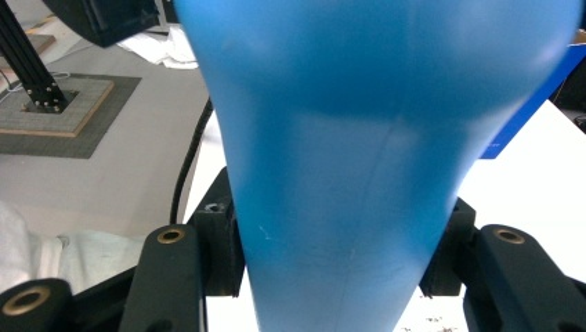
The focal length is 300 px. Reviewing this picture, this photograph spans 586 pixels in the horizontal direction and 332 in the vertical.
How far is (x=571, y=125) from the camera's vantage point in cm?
49.0

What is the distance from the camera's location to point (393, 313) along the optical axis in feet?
0.275

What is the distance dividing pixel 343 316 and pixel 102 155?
4.500ft

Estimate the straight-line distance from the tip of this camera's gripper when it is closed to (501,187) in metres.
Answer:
0.355

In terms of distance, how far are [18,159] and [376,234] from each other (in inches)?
60.85

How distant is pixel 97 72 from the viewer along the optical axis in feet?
5.227

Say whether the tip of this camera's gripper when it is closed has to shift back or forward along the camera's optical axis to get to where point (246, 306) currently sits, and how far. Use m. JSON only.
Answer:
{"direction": "forward", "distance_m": 0.144}

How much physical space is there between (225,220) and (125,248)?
1.335ft

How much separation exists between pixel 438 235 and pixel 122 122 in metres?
1.521

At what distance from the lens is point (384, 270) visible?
0.215ft

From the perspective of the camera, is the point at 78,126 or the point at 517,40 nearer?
the point at 517,40

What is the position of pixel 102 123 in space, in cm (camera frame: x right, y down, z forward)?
(-84.0, -18.5, 132.3)

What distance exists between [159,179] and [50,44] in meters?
1.314

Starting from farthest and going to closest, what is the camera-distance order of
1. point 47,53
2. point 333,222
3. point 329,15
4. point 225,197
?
point 47,53 → point 225,197 → point 333,222 → point 329,15

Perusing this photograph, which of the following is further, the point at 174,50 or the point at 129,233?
the point at 174,50

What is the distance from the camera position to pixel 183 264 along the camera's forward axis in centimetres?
6.0

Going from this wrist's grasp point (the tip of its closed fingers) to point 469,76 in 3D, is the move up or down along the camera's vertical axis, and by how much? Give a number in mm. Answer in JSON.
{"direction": "up", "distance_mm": 17}

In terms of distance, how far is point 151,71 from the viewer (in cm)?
163.7

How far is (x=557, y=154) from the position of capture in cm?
41.7

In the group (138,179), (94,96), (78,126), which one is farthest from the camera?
(94,96)

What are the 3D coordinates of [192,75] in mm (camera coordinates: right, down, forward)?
(-543, -492, 1634)

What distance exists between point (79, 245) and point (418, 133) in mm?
481

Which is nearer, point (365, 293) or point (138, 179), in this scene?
point (365, 293)

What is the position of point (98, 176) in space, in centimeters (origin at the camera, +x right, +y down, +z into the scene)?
(-73.6, 4.1, 113.5)

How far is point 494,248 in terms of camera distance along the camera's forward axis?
65mm

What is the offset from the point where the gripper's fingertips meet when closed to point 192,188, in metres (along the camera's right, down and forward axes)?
(-0.120, 0.019, 0.222)

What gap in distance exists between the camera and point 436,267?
8.0 centimetres
